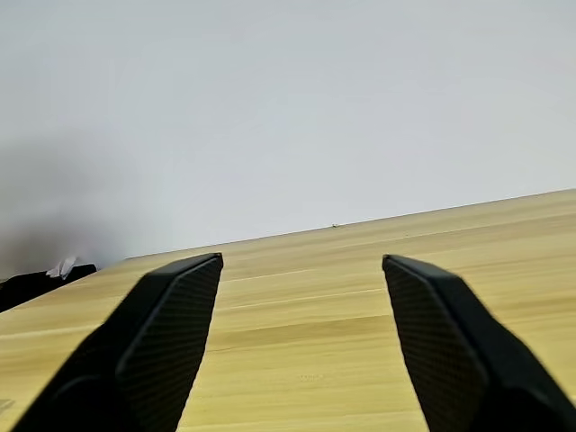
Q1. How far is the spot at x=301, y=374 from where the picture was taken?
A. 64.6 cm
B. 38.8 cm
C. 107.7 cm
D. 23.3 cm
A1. D.

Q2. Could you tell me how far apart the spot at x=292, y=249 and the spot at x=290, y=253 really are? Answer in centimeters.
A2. 2.1 cm

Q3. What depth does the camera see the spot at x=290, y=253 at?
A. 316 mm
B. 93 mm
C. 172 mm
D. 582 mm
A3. D.

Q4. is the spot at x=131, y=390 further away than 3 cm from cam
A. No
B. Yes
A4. B.

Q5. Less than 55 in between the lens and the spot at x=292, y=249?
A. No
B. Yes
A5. B.

